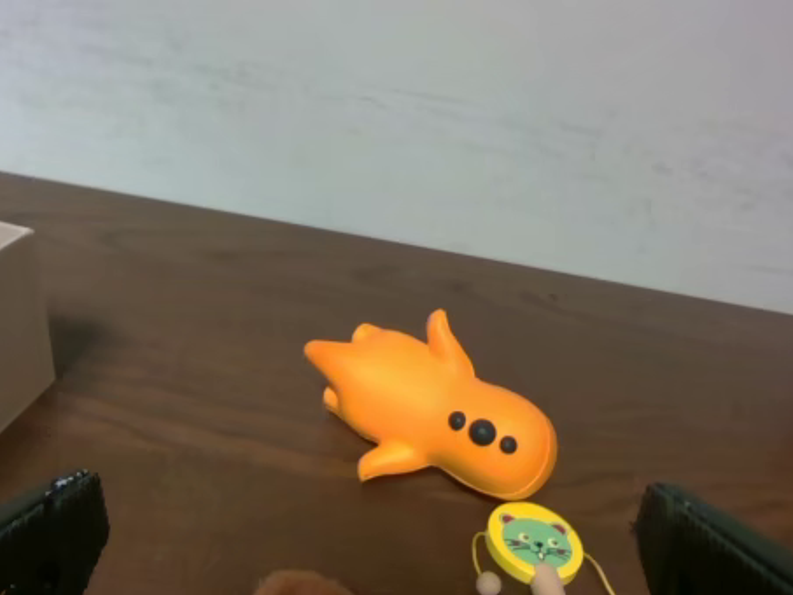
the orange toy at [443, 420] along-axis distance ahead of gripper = 18.0 centimeters
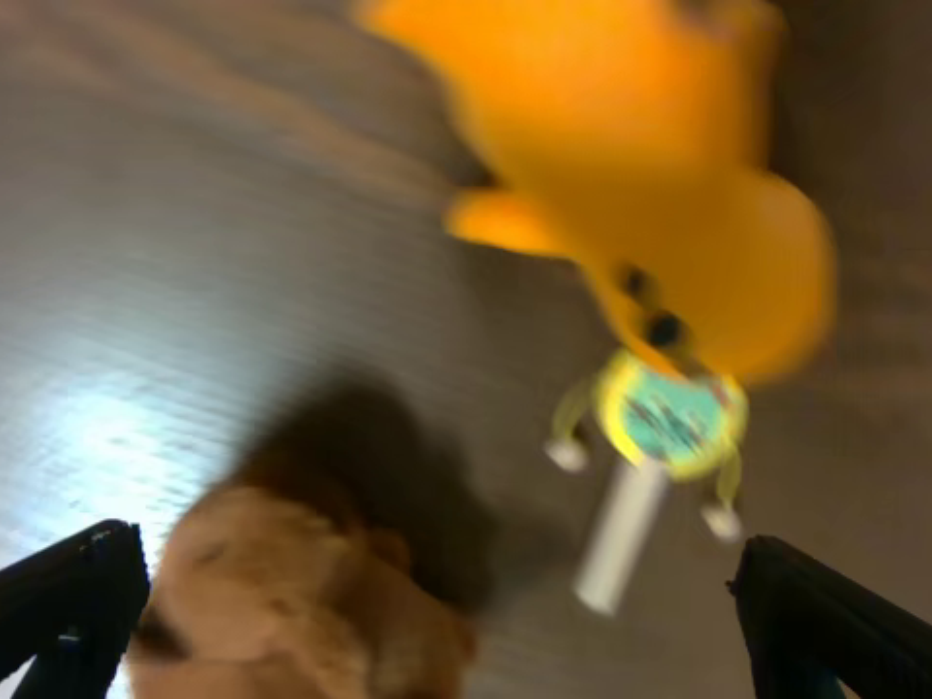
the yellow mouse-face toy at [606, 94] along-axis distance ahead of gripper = 8.9 centimeters
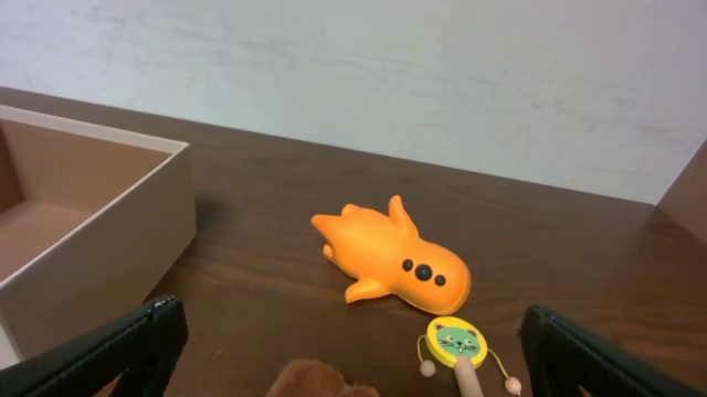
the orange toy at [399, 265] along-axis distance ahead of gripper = 18.0 centimeters
